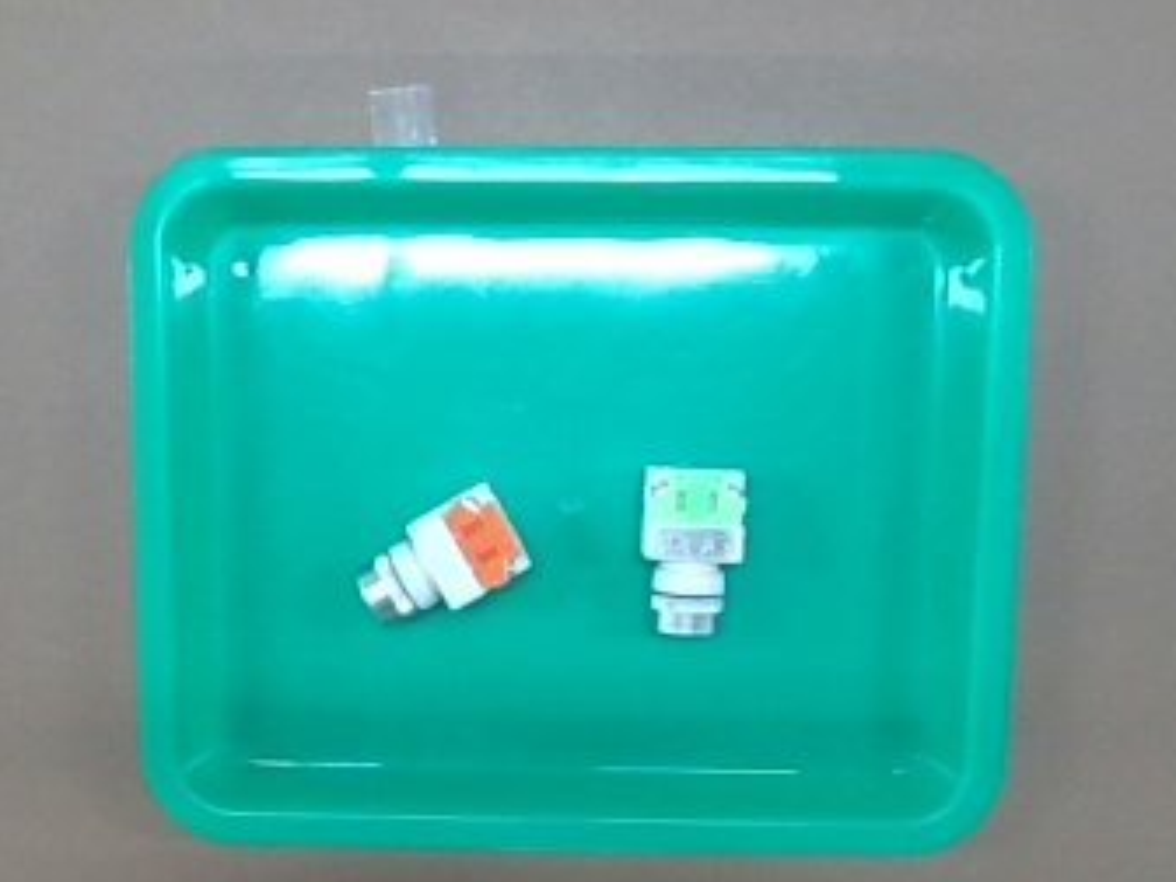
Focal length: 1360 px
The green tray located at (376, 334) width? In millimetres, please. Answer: 328
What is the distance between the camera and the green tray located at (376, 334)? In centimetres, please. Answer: 53.1
